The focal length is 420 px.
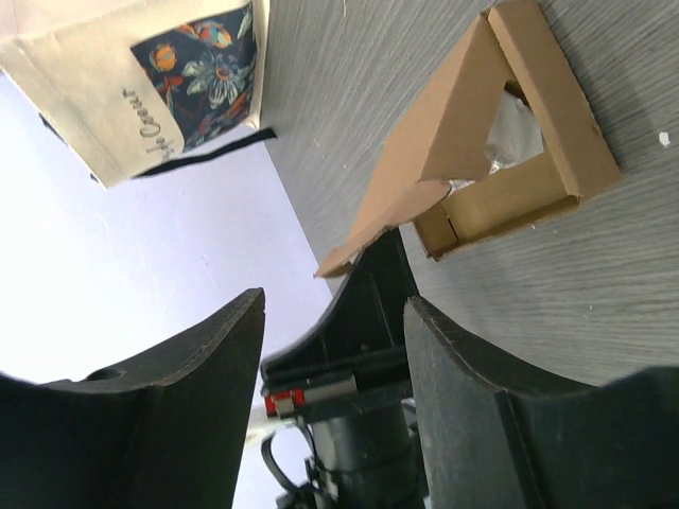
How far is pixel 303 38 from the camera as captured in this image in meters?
0.39

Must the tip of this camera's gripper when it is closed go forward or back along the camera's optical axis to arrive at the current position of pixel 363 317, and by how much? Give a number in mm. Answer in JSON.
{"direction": "forward", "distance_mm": 84}

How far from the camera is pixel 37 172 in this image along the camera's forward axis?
2.166ft

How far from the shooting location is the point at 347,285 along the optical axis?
0.24 metres

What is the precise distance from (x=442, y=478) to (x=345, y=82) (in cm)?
32.4

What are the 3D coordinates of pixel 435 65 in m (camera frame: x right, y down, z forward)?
(0.055, -0.110, 0.241)

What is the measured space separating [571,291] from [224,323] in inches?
7.24

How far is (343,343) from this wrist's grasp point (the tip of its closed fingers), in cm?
8.4

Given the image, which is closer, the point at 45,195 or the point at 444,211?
the point at 444,211

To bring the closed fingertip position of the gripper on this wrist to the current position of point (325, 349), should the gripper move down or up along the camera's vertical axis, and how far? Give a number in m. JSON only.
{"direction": "down", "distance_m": 0.034}

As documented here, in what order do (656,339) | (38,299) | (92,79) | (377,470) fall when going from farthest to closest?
1. (38,299)
2. (92,79)
3. (377,470)
4. (656,339)

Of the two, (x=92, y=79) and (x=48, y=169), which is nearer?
(x=92, y=79)

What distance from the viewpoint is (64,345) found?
640 mm

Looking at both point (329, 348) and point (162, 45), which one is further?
point (162, 45)

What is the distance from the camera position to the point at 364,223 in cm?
22.6

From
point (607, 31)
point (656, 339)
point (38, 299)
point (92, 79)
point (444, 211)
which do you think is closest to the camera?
point (607, 31)

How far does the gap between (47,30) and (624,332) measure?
0.50m

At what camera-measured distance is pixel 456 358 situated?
0.290ft

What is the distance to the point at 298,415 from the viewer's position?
210mm

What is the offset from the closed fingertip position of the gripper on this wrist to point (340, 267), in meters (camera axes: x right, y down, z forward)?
(0.002, -0.010, 0.096)

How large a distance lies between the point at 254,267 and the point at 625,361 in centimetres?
60.6

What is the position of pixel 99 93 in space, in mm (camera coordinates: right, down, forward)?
(-238, -158, 404)

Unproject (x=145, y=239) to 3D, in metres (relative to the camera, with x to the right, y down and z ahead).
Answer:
(-0.326, -0.025, 0.691)

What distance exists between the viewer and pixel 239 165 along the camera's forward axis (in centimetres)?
74.6

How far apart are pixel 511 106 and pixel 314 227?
0.45 meters

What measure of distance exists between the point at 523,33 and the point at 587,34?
0.90 inches

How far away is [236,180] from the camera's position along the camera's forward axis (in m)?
0.74
